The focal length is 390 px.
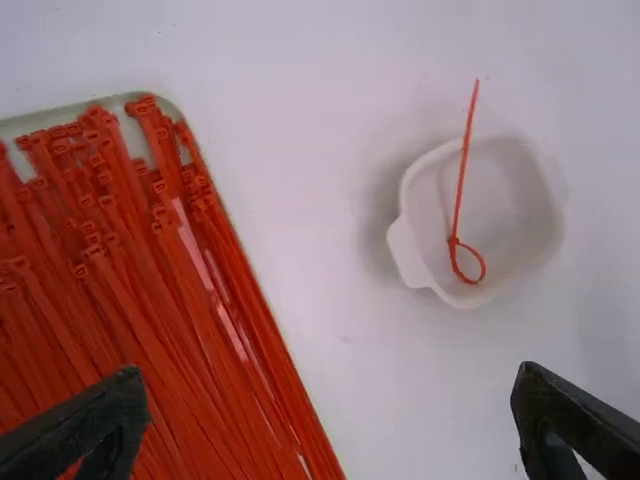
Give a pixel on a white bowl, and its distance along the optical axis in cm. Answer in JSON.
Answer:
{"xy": [420, 191], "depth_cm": 38.2}

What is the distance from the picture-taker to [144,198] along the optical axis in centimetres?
27.0

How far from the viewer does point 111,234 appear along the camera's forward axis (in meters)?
0.257

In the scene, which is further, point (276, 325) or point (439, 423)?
point (439, 423)

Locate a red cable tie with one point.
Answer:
(460,185)

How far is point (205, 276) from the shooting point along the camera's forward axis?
0.919 ft

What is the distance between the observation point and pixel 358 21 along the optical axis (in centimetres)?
38.1

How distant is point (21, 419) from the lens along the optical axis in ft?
0.767

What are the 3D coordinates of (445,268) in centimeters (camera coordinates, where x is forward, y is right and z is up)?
(38.4, 11.5, -2.4)

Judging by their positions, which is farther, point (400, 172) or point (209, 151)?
point (400, 172)

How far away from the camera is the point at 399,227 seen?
321 mm

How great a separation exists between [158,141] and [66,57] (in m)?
0.087

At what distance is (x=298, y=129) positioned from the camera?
34.1 centimetres

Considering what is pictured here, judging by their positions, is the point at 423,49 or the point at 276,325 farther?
the point at 423,49

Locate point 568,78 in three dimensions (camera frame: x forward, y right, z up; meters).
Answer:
(0.503, 0.312, 0.215)

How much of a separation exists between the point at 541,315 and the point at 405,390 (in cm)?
19.4

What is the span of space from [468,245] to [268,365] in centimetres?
23.4

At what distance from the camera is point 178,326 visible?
270 millimetres

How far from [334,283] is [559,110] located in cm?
38.1
